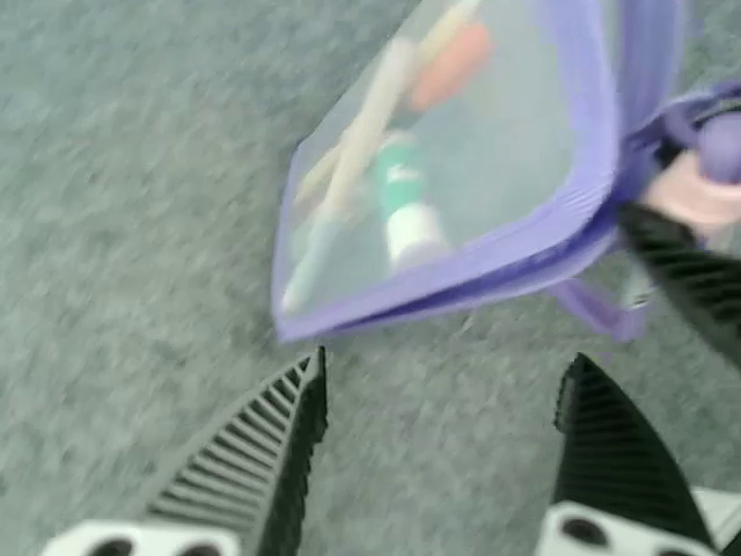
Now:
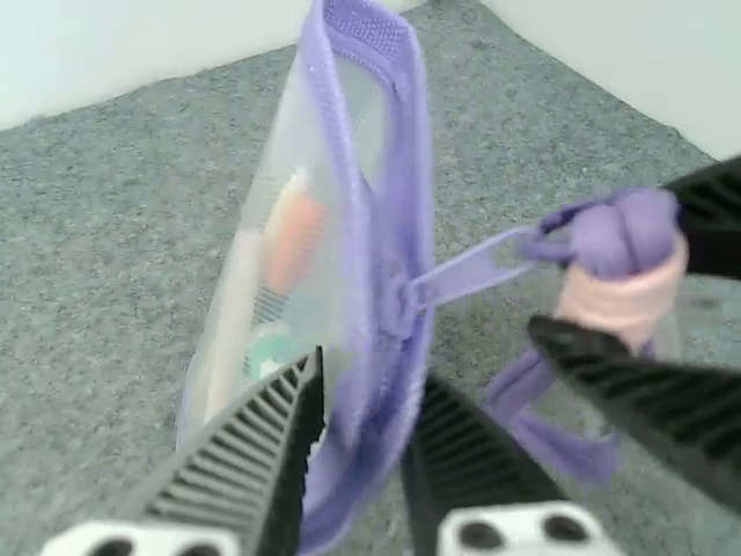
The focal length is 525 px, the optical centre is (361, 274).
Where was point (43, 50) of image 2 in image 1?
out of view
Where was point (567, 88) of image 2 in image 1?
out of view
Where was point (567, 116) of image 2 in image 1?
out of view
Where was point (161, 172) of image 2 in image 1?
out of view
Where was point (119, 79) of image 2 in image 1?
out of view
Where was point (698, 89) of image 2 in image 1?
out of view
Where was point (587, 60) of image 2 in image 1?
out of view
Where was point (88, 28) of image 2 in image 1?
out of view
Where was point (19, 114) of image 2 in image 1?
out of view
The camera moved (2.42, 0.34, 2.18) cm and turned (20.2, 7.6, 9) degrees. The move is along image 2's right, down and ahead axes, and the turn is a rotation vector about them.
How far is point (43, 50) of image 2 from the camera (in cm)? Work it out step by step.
In image 1: out of view, so can't triangulate
Estimated depth ≈ 36.5 cm
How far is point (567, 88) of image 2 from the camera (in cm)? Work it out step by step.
In image 1: out of view, so can't triangulate
Estimated depth ≈ 44.4 cm
